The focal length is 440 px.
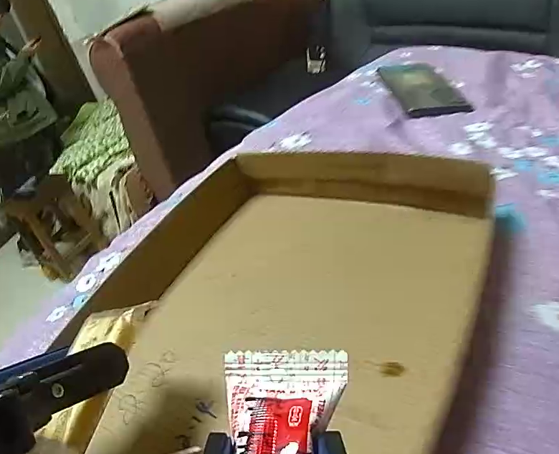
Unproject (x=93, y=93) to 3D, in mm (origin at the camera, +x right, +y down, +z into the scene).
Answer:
(-1369, -1078, 3045)

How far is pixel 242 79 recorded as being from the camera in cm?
149.9

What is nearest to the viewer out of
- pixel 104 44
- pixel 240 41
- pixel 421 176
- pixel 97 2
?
pixel 421 176

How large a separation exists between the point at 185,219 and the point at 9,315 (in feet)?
6.819

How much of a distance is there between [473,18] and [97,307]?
1420mm

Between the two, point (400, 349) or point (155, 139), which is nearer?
point (400, 349)

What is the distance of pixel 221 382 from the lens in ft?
0.712

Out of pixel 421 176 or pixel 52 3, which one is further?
pixel 52 3

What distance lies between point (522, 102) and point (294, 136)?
253 millimetres

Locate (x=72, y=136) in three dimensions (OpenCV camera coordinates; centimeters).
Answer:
(-120.4, -59.5, 239.9)

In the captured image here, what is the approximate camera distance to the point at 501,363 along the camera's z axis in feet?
0.613

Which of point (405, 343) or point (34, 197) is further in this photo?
point (34, 197)

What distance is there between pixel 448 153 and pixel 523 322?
19.1 centimetres

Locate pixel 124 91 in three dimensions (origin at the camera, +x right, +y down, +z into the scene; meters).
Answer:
(-0.457, -0.433, 1.245)

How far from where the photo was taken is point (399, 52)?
2.082ft

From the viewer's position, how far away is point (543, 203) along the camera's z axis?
275mm

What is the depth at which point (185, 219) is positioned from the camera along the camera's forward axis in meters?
0.319

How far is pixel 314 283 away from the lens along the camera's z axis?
0.865 ft

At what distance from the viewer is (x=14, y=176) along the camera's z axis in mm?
2309

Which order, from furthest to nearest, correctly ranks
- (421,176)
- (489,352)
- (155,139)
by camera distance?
1. (155,139)
2. (421,176)
3. (489,352)

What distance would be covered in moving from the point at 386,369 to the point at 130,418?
0.139 m

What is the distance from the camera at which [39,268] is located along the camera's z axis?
2161 mm

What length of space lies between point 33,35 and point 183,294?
10.504 feet
